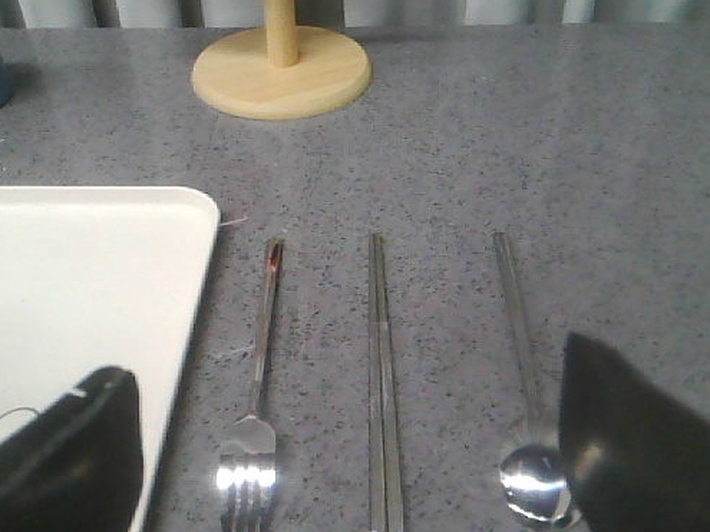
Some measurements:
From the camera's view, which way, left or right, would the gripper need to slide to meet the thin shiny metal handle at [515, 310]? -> Right
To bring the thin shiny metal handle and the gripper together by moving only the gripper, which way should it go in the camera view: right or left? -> Right
